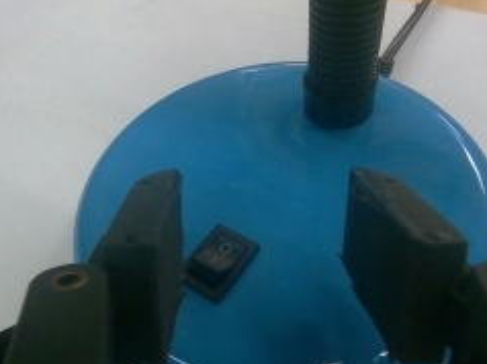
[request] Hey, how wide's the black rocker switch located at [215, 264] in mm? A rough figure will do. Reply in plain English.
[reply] In reality, the black rocker switch located at [215, 264] is 14 millimeters wide.
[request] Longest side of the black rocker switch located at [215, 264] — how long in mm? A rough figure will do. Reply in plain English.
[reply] The real-world length of the black rocker switch located at [215, 264] comes to approximately 20 millimeters.
